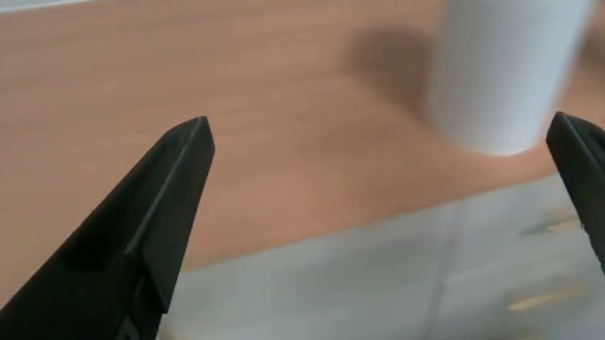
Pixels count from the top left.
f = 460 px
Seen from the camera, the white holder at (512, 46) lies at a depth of 0.390 m.
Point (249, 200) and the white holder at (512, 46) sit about 0.297 m from each other.
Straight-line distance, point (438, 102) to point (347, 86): 0.146 m.
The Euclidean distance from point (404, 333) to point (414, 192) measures 0.426 m.
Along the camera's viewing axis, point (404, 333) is 0.800 m out.
